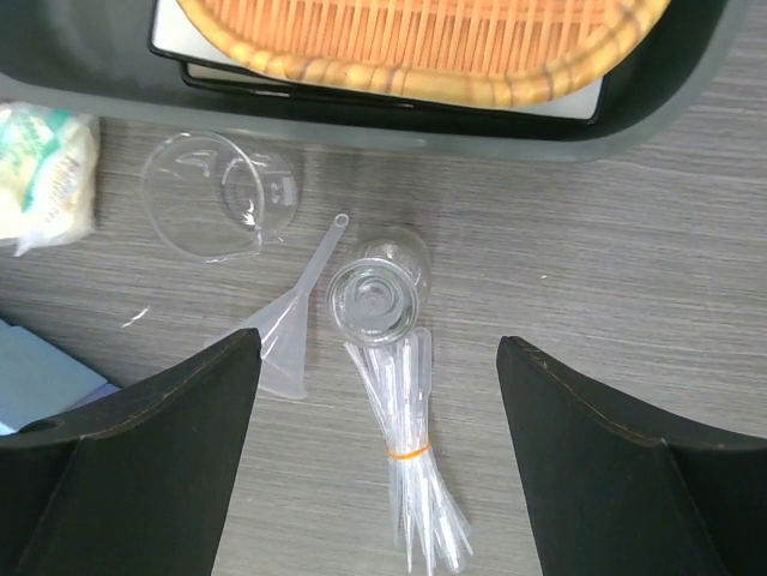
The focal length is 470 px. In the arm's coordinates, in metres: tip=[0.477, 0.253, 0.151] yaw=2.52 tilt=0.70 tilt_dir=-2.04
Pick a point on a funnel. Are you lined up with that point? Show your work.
Funnel: at (281, 323)
Spot straight below the gripper: (391, 313)
Gap right in the image ≈ -0.074 m
Gap up in the image ≈ -0.027 m
Image right, in the arm's axes = (cos(yaw), sin(yaw)) = (cos(2.52), sin(2.52)) = (-0.813, 0.582)
Image up, in the arm's axes = (-sin(yaw), cos(yaw)) = (-0.582, -0.813)
Move = gap right × image right + gap up × image up = -0.074 × (-0.813, 0.582) + (-0.027) × (-0.582, -0.813) = (0.076, -0.021) m
Goal = tip + move = (0.477, 0.253) + (0.076, -0.021) = (0.553, 0.232) m
Distance to move = √(0.076² + (-0.021)²) = 0.079 m
Lined up (within 0.02 m)? 0.079 ≥ 0.02, so no
